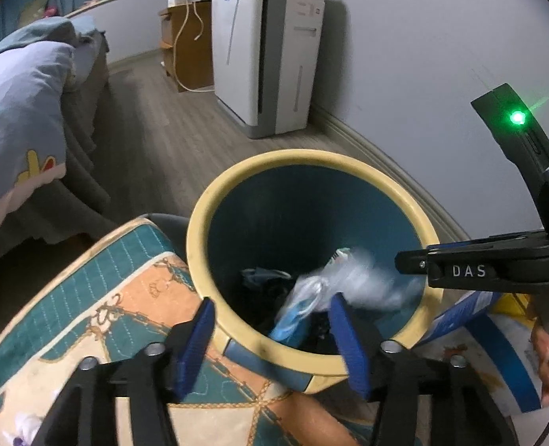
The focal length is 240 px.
1. Can you tell if the patterned cushion at 88,319 is more than 80 millimetres away from the camera? Return a boolean.
true
2. The white air purifier at 270,50 is how far from the camera? A rough figure will do. Use a full sentence.
The camera sees the white air purifier at 270,50 at a depth of 569 millimetres.
3. Please tell me the depth of pixel 162,148 as seen from the camera. A rough figure will do. Use a full sentence.
The picture puts pixel 162,148 at a depth of 747 millimetres.
